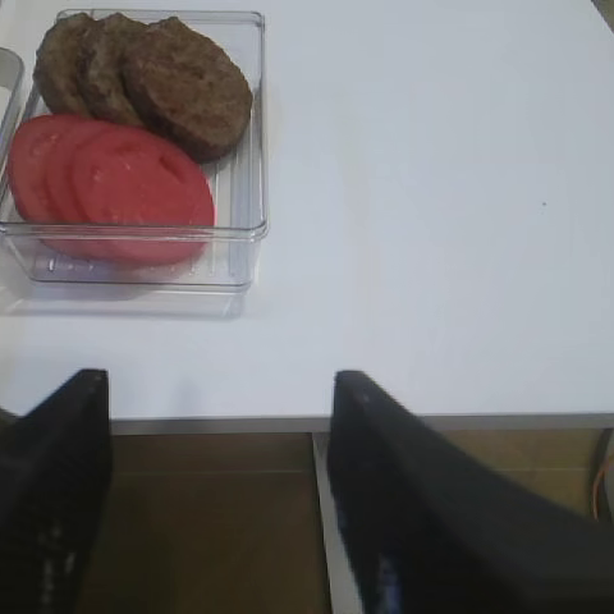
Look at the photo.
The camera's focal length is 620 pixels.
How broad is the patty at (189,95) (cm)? 7.9 cm
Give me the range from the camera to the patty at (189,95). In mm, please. 354 mm
